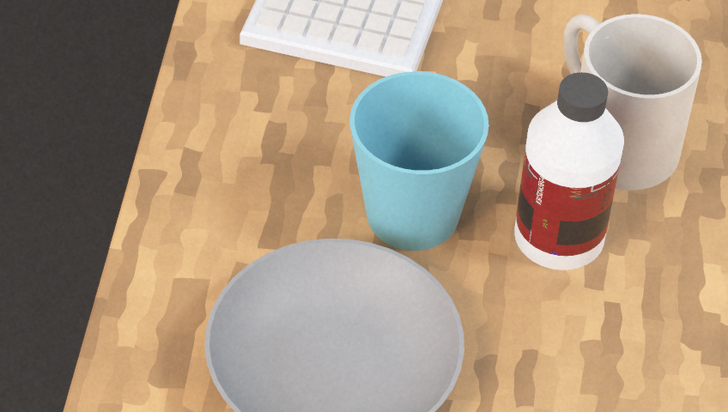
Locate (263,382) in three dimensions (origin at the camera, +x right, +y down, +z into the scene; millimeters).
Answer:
(-63, 110, 1149)

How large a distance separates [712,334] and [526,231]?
13.7 centimetres

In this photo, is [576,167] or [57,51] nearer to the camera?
[576,167]

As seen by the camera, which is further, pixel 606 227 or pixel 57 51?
pixel 57 51

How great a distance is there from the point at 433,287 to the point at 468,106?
12.1 cm

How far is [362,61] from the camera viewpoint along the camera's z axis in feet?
4.33

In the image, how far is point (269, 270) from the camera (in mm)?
1183

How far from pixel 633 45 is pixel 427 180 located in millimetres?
204

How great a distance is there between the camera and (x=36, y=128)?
2263 millimetres

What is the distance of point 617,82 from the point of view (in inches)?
50.75

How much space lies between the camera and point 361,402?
3.748ft

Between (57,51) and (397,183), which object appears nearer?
(397,183)

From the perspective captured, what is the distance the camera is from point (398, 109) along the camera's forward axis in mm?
1217

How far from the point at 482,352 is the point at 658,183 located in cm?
19.1

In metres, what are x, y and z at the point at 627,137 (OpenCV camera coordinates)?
(0.175, -0.045, 1.224)

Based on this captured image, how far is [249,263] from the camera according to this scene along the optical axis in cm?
121.5

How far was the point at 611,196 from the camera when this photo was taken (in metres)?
1.18
